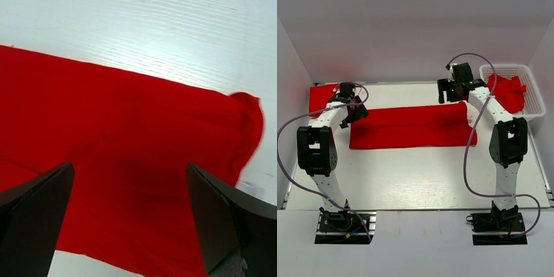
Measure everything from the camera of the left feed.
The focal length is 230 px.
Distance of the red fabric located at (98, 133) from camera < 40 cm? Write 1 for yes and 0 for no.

1

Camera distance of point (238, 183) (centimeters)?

27 cm

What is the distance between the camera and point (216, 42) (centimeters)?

26 cm

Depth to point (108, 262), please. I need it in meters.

0.30 m

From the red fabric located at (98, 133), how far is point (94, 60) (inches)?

3 in

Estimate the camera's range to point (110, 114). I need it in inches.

11 in

